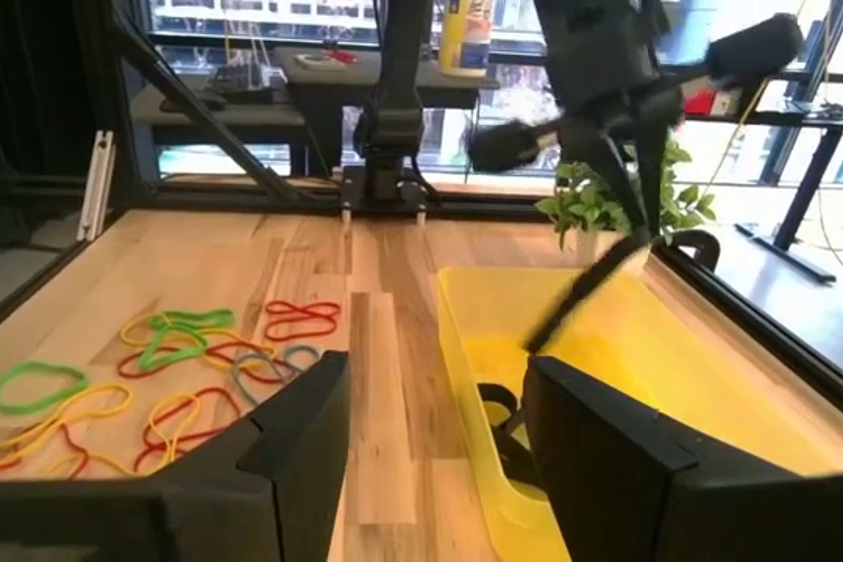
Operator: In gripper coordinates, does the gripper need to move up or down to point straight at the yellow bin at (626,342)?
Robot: down
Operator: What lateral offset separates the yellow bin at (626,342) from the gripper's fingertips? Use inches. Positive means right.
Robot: 8.1
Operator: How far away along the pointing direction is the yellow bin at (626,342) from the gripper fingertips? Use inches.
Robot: 12.7
